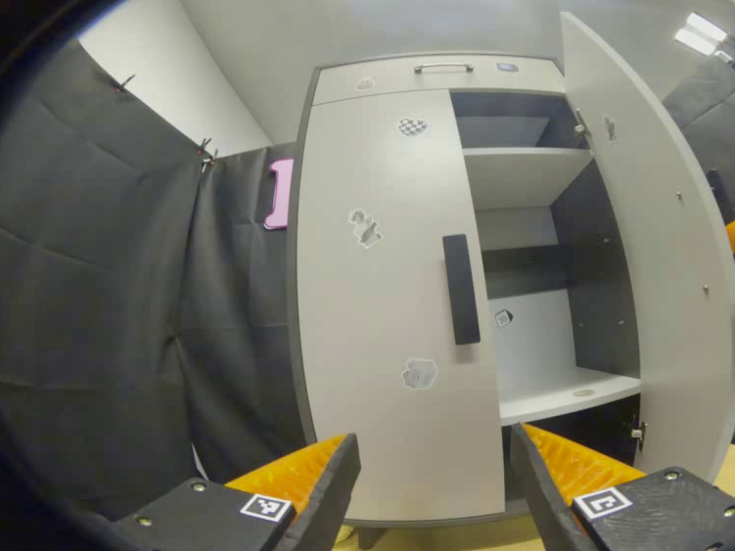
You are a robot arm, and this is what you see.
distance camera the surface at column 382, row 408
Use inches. 15.5 inches.
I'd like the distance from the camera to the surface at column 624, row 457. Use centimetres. 32.2 centimetres.
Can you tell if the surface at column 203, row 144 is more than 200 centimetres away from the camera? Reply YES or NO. NO.
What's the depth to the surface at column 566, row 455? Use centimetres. 8.8 centimetres.
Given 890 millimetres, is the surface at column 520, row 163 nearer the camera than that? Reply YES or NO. YES.
